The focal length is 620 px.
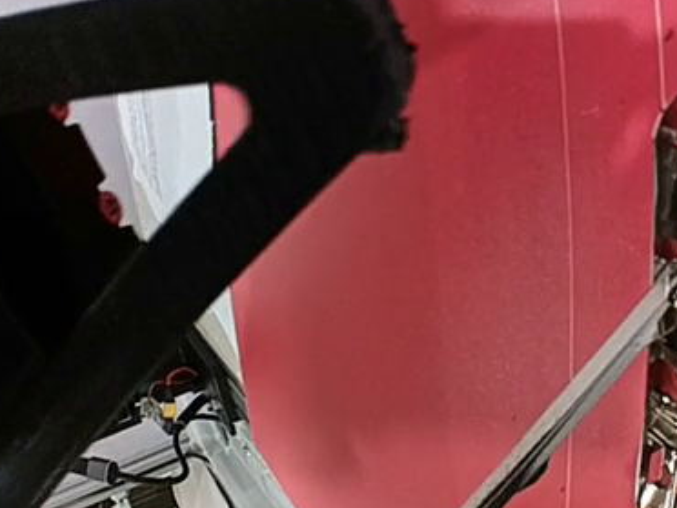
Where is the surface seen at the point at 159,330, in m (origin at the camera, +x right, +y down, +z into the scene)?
(-0.020, 0.008, 0.067)

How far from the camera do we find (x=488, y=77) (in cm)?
12.1

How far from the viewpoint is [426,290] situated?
16.8 cm

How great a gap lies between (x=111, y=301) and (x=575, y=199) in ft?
0.274

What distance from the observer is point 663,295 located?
0.091m

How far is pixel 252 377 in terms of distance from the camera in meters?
0.386

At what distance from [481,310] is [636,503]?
0.193 feet

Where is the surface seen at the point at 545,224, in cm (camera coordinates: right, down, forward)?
(4.1, -0.6, 12.0)

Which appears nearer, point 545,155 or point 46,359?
point 46,359

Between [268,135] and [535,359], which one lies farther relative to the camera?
[535,359]

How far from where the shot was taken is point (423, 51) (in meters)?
0.137

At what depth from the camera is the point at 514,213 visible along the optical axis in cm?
12.8

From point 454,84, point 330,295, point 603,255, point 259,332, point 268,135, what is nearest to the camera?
point 268,135

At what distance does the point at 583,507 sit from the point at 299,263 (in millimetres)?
150

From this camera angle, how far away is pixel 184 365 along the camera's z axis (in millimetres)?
546

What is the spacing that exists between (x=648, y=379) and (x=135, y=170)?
0.560 m

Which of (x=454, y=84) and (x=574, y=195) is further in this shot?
(x=454, y=84)

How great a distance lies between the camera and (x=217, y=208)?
0.208 ft

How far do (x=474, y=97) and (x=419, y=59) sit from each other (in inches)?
0.81

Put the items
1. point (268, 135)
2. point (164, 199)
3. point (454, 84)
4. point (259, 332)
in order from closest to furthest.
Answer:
point (268, 135) < point (454, 84) < point (259, 332) < point (164, 199)

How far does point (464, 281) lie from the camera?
0.494ft

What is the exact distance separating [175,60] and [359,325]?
6.50 inches

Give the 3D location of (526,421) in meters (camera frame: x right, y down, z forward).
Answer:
(0.045, 0.041, 0.142)
